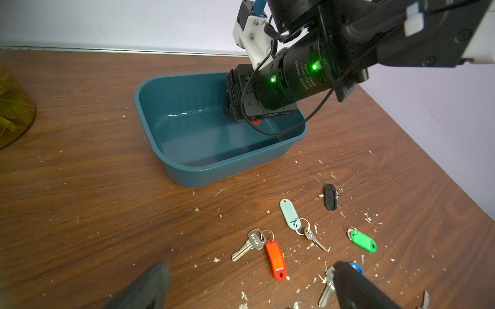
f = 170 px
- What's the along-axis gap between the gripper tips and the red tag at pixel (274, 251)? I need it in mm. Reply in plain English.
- The forward distance from the fingertips along the approach axis to the red tag at pixel (274, 251) is 97 mm.
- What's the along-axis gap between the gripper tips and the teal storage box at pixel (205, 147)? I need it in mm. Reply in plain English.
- The forward distance from the fingertips along the approach axis to the teal storage box at pixel (205, 147) is 214 mm.
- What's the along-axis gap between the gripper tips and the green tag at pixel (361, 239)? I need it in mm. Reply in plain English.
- The forward distance from the fingertips along the approach axis to the green tag at pixel (361, 239) is 143 mm.
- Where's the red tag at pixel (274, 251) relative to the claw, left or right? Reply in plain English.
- Relative to the end effector, the red tag at pixel (274, 251) falls on the right.
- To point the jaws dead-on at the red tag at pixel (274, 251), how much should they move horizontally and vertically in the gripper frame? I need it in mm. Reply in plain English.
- In the gripper's own frame, pointing the fingers straight at the red tag at pixel (274, 251) calls for a shift of 35 mm right and 111 mm down.
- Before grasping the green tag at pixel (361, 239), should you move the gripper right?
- yes
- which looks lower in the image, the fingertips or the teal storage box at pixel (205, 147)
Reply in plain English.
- The fingertips are lower in the image.
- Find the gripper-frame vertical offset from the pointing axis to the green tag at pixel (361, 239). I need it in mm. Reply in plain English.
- In the gripper's own frame, the vertical correction needed to align with the green tag at pixel (361, 239) is 142 mm down.
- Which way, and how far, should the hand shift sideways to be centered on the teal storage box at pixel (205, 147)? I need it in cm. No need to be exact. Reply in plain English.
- Laterally, the teal storage box at pixel (205, 147) lies away from the gripper tips by 7 cm left.
